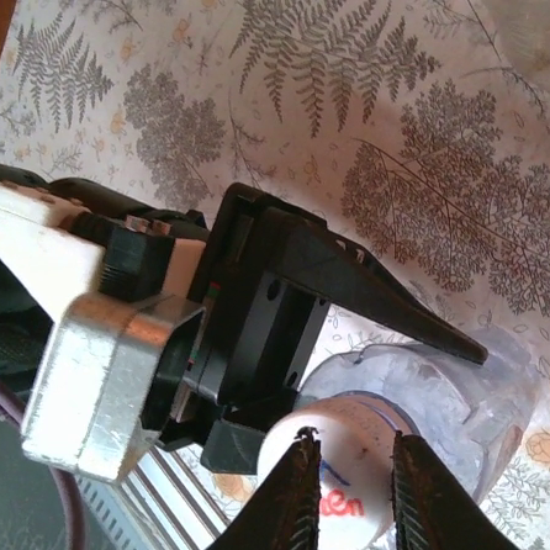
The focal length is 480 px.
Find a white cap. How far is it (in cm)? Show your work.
Location: (357, 424)
Edges: (299, 410), (390, 523)
Size in pixels = √((390 - 299)² + (523 - 410)²) = 145 px
Physical size ≈ 2.9 cm
Depth = focal length · physical size / size in pixels = 480 · 2.9 / 145 = 9.6 cm
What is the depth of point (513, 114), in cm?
25.0
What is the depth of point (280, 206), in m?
0.173
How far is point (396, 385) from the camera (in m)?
0.146
